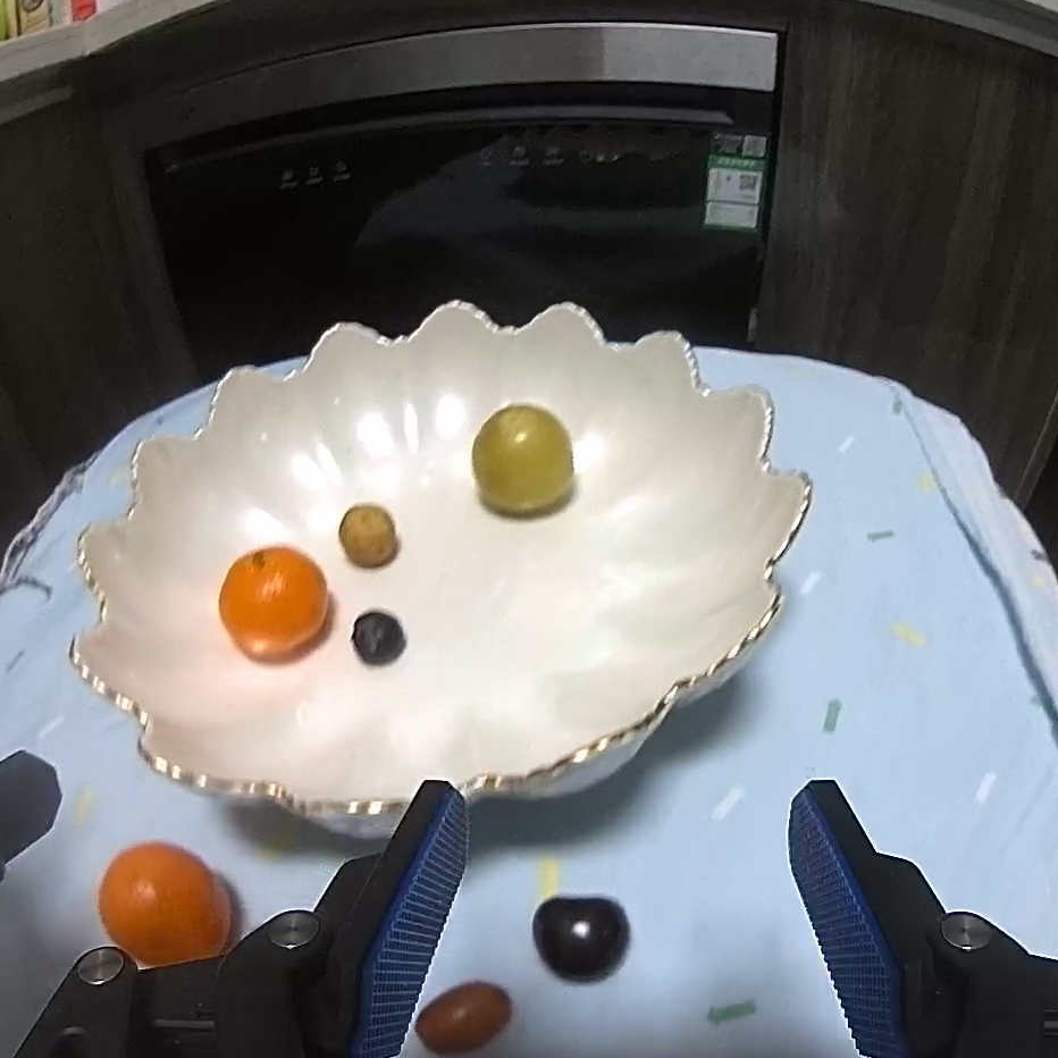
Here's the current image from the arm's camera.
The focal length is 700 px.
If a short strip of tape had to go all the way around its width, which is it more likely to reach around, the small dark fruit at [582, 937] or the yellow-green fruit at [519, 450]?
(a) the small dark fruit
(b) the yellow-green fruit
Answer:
a
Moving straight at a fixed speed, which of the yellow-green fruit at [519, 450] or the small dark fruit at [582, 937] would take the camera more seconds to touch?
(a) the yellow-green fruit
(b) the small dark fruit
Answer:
a
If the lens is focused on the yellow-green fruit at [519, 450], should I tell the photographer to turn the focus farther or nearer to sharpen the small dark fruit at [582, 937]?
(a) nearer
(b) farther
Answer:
a
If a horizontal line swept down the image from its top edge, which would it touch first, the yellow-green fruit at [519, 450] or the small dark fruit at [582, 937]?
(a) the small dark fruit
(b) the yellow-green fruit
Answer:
b
